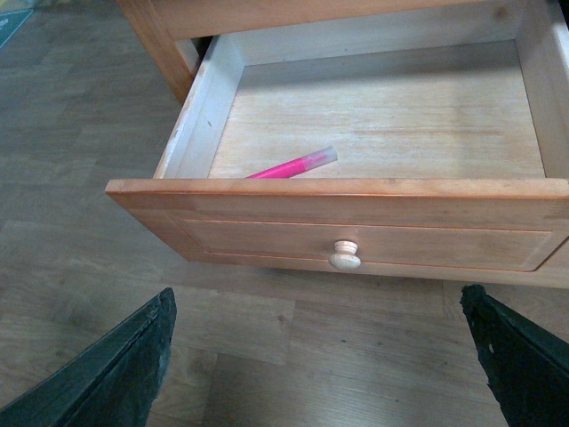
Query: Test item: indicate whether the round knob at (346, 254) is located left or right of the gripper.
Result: My answer: right.
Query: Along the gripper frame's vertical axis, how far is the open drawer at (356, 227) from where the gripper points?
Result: Shift 0.065 metres down.
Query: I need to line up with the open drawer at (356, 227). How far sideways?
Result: About 0.043 metres to the right.
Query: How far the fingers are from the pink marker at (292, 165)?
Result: Roughly 0.279 metres.
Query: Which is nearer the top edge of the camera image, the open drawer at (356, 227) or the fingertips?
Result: The open drawer at (356, 227) is closer to the top edge than the fingertips.
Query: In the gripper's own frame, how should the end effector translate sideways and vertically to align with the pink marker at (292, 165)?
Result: It's 0.001 metres to the left and 0.068 metres down.
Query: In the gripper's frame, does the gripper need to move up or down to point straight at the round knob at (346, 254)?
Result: For pointing at the round knob at (346, 254), the required vertical shift in the gripper's frame is down.
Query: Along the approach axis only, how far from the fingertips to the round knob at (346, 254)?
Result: Around 0.147 metres to go.
